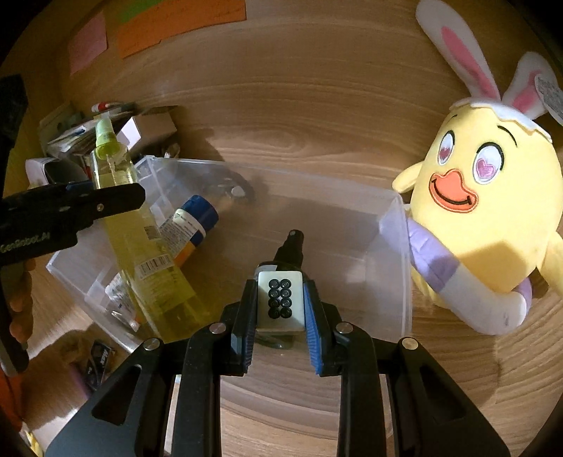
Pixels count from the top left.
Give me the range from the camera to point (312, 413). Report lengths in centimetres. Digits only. 11.1
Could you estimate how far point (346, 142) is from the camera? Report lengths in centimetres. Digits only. 22.1
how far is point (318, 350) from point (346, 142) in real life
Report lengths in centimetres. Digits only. 21.9
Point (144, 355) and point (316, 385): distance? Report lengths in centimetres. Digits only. 12.0
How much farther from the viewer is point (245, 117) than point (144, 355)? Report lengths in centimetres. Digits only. 17.3
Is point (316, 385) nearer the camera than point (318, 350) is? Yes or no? No.
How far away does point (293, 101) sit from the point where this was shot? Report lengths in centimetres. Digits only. 20.2
